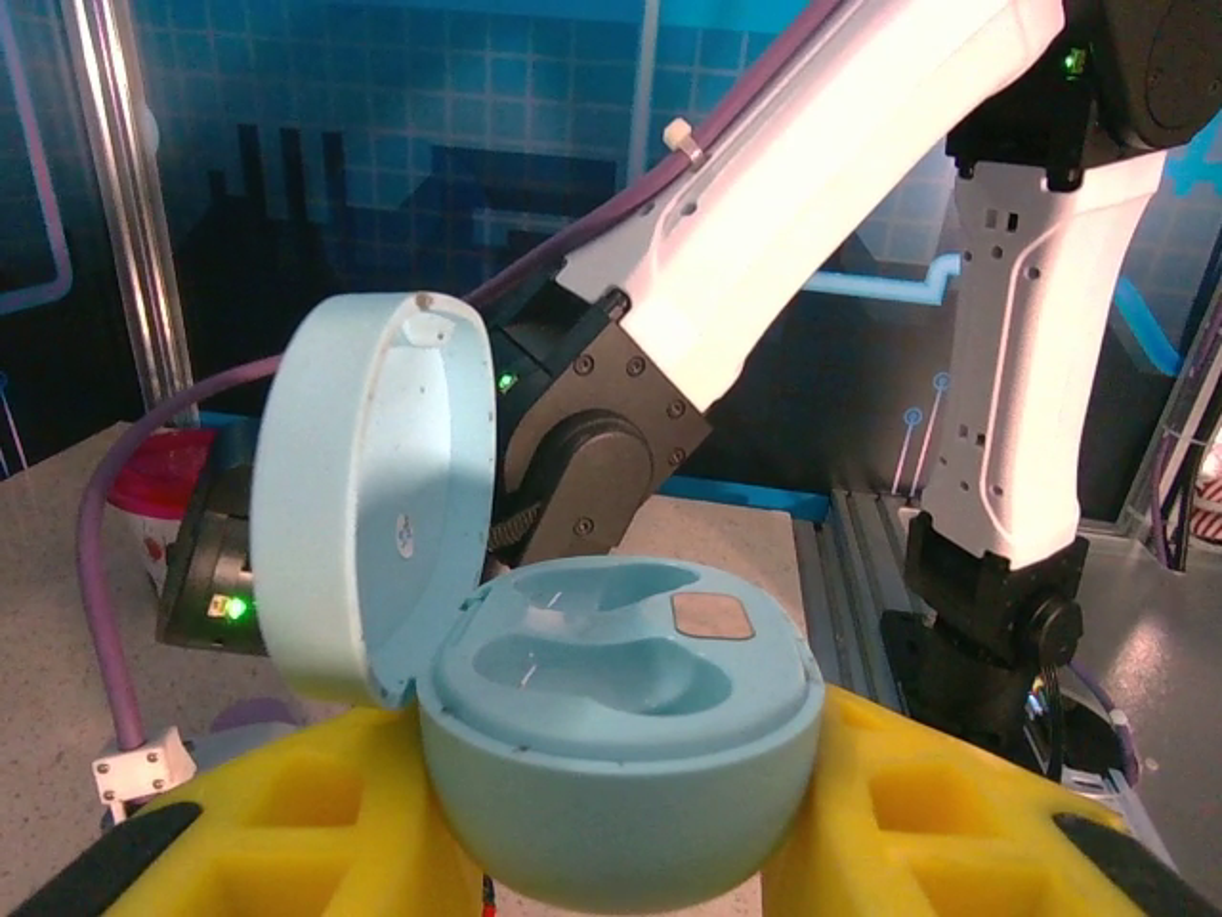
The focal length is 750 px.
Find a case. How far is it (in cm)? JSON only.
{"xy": [631, 767], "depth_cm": 6.2}
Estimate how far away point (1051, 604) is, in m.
0.384
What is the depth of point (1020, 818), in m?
0.062
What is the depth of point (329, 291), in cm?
76.0
